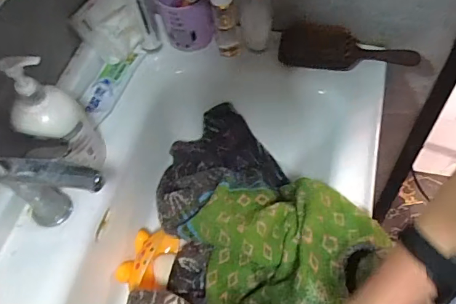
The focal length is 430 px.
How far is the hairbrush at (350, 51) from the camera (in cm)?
74.3
